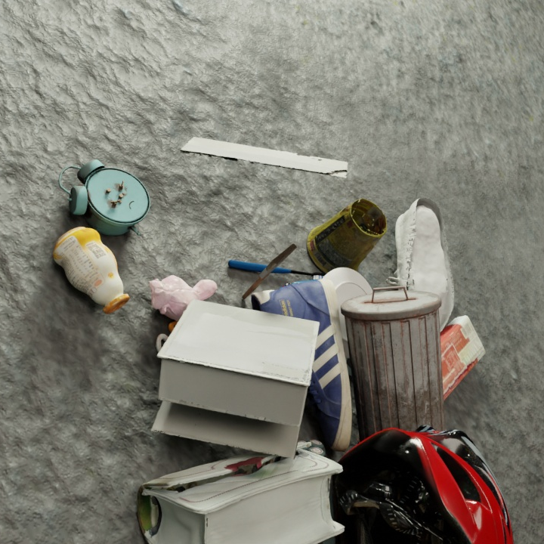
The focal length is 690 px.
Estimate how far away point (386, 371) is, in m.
0.860
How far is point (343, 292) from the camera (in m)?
1.019
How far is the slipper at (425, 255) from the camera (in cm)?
115.0
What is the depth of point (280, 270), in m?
1.031
